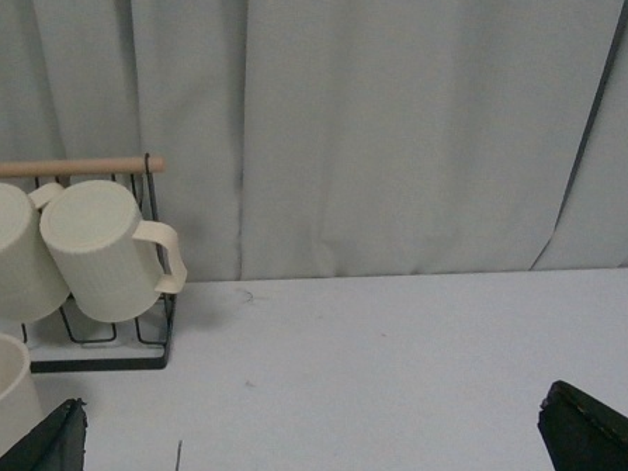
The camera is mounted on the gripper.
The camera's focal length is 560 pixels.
I'd like to know the width of the cup at <99, 241>. No need to be exact. About 8cm, judging by the image.
how big is the cup at <99, 241> lengthwise
No need to be exact. Best guess, 12cm.
Find the distance between the cup at <99, 241> and the camera. No need to be exact. Looks like 41cm.
